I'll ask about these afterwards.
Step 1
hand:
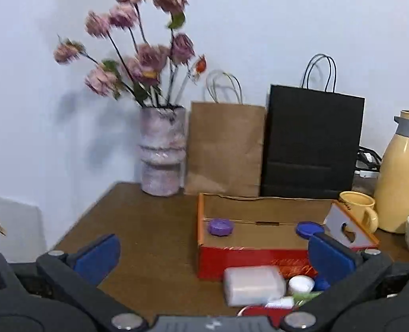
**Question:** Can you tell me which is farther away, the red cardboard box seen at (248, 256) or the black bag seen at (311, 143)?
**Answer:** black bag

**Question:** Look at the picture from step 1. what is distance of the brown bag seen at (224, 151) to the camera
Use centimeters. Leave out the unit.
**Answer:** 79.8

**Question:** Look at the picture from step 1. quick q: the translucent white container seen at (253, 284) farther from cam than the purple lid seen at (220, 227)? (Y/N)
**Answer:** N

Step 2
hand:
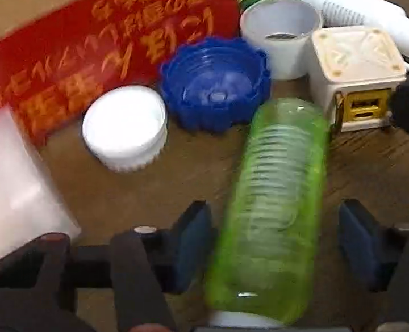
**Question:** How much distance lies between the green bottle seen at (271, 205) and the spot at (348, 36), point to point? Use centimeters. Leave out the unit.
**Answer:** 9.8

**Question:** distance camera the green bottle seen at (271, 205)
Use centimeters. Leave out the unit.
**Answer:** 13.8

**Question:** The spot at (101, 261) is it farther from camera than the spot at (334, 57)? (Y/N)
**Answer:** N

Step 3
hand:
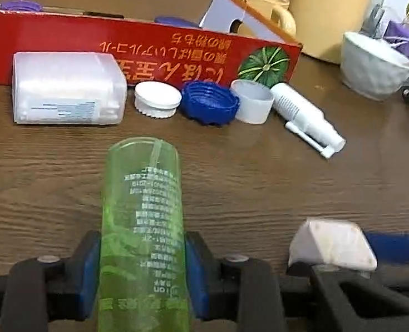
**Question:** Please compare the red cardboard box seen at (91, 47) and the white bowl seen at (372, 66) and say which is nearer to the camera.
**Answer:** red cardboard box

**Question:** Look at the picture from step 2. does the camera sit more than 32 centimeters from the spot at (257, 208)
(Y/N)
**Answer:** N

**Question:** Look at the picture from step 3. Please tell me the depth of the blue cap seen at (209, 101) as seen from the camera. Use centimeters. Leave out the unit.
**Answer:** 36.5

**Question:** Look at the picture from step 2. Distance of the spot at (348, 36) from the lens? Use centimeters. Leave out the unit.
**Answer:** 18.5

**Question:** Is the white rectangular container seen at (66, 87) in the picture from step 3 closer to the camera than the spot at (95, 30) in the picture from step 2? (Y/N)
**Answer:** N

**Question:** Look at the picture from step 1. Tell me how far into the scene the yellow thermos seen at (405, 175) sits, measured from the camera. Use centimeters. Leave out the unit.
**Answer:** 60.5

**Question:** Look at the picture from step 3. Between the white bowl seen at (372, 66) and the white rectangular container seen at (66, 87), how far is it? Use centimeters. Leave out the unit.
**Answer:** 42.0

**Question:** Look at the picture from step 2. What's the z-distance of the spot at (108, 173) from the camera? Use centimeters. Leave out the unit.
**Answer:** 19.7

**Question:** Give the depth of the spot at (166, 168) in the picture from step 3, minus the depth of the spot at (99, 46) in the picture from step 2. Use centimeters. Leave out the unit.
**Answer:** -3.4

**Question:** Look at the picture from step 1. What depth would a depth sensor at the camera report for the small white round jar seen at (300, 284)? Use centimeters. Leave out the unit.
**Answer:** 43.8

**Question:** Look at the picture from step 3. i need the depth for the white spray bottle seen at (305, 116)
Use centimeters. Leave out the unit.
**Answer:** 39.1

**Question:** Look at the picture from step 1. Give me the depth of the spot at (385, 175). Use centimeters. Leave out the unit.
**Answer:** 65.2

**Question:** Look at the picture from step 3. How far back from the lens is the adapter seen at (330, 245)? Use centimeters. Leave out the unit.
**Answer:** 22.5

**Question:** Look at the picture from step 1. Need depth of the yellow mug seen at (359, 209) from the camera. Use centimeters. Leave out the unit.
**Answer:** 63.1

